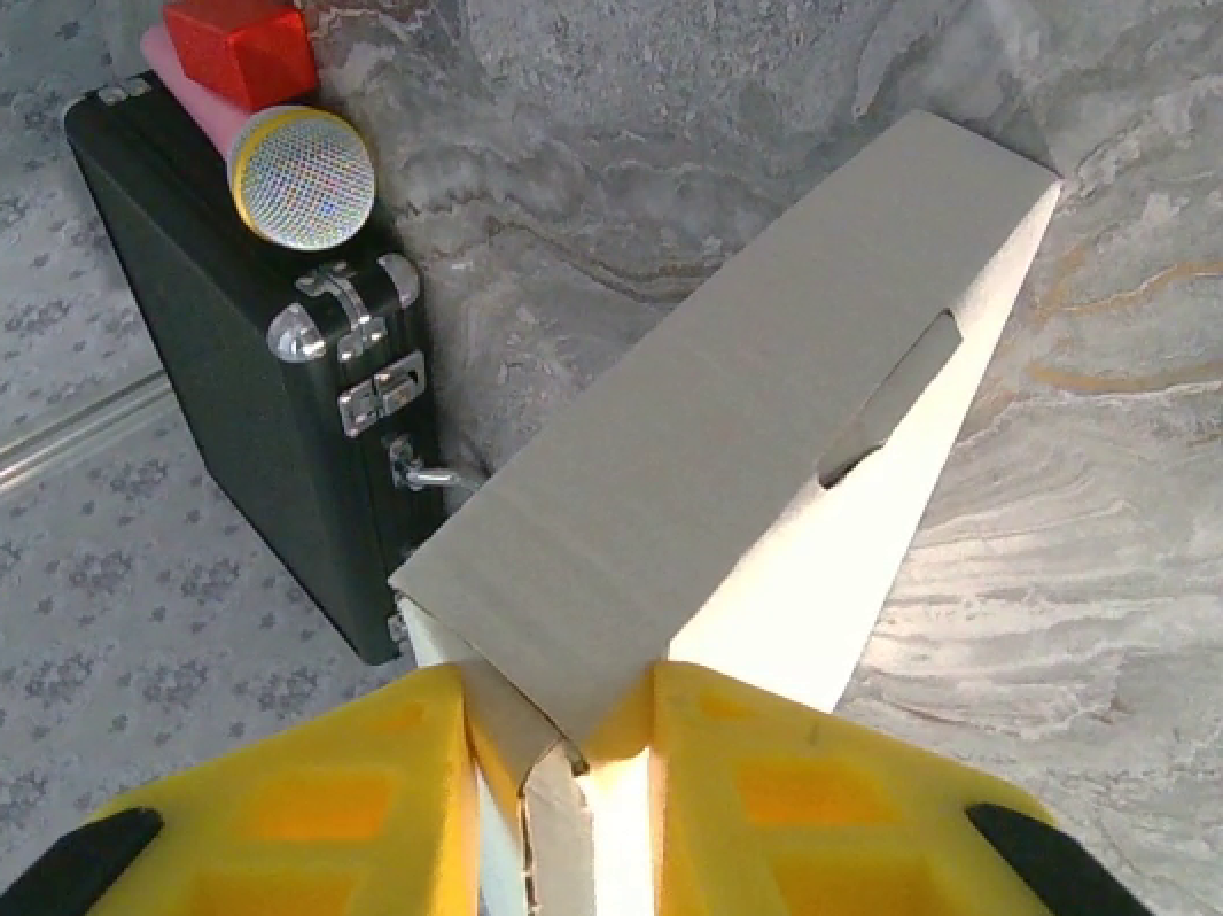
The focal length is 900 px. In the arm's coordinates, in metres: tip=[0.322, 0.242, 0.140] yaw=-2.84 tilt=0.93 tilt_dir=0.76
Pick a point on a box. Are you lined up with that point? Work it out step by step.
Box: pixel (719, 508)
Going straight down, the gripper lands at: (769, 538)
Offset right in the picture ≈ -0.004 m
Offset up in the picture ≈ 0.008 m
Picture right, in the arm's axes = (cos(yaw), sin(yaw)) = (cos(-2.84), sin(-2.84)) = (-0.955, -0.297)
Picture up, in the arm's axes = (-sin(yaw), cos(yaw)) = (0.297, -0.955)
Move = offset right × picture right + offset up × picture up = -0.004 × (-0.955, -0.297) + 0.008 × (0.297, -0.955) = (0.006, -0.006) m
Goal = tip + move = (0.322, 0.242) + (0.006, -0.006) = (0.328, 0.236) m
Length of the move = √(0.006² + (-0.006)²) = 0.008 m
Lined up (within 0.02 m)? 0.008 < 0.02, so yes
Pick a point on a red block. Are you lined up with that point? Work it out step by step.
Red block: pixel (239, 40)
Going straight down, the gripper lands at: (769, 538)
Offset right in the picture ≈ -0.275 m
Offset up in the picture ≈ -0.050 m, ignoring height (the point only appears above the landing spot because of the viewpoint)
Picture right, in the arm's axes = (cos(yaw), sin(yaw)) = (cos(-2.84), sin(-2.84)) = (-0.955, -0.297)
Picture up, in the arm's axes = (-sin(yaw), cos(yaw)) = (0.297, -0.955)
Move = offset right × picture right + offset up × picture up = -0.275 × (-0.955, -0.297) + (-0.050) × (0.297, -0.955) = (0.248, 0.129) m
Goal = tip + move = (0.322, 0.242) + (0.248, 0.129) = (0.570, 0.371) m
Length of the move = √(0.248² + 0.129²) = 0.280 m
Lined up (within 0.02 m)? 0.280 ≥ 0.02, so no
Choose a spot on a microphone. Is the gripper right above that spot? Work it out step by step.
Microphone: pixel (301, 171)
Going straight down, the gripper lands at: (769, 538)
Offset right in the picture ≈ -0.234 m
Offset up in the picture ≈ -0.082 m, ignoring height (the point only appears above the landing spot because of the viewpoint)
Picture right, in the arm's axes = (cos(yaw), sin(yaw)) = (cos(-2.84), sin(-2.84)) = (-0.955, -0.297)
Picture up, in the arm's axes = (-sin(yaw), cos(yaw)) = (0.297, -0.955)
Move = offset right × picture right + offset up × picture up = -0.234 × (-0.955, -0.297) + (-0.082) × (0.297, -0.955) = (0.199, 0.148) m
Goal = tip + move = (0.322, 0.242) + (0.199, 0.148) = (0.521, 0.390) m
Length of the move = √(0.199² + 0.148²) = 0.248 m
Lined up (within 0.02 m)? 0.248 ≥ 0.02, so no
